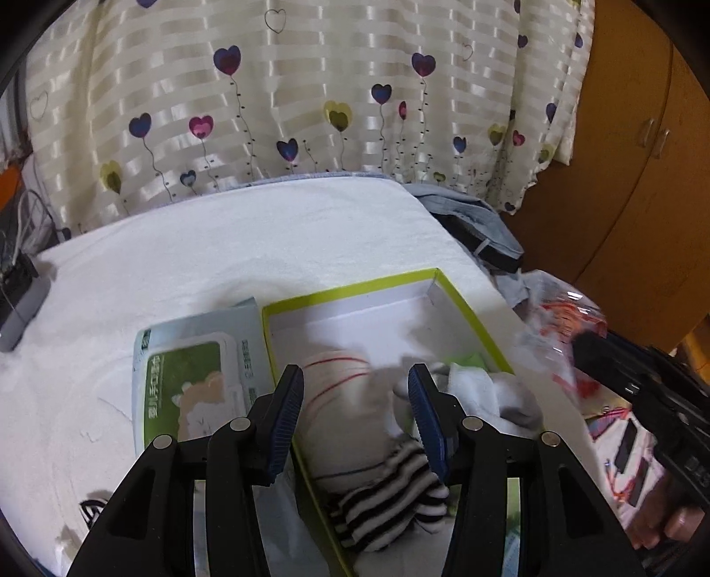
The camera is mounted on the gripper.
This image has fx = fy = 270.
For this image, determine the depth of the point at (361, 186). Report lengths in inches. Roughly is fine. Spell it out. fifteen inches
Estimate how far from the lens the point at (352, 441) is. Report lengths in inches. Roughly is fine. Spell it out. five inches
Could you tell me how far apart the point at (282, 190) and the point at (352, 441) really are? Report lengths in inches. Roughly is fine. Spell it out. thirteen inches
Depth reading at the point at (282, 190)? Report lengths in inches. Roughly is fine. Spell it out. fourteen inches
Please report how much more distance separates the camera from the point at (123, 290) than from the point at (135, 361). Report lengths in inches. Roughly is fine. Spell it out. four inches
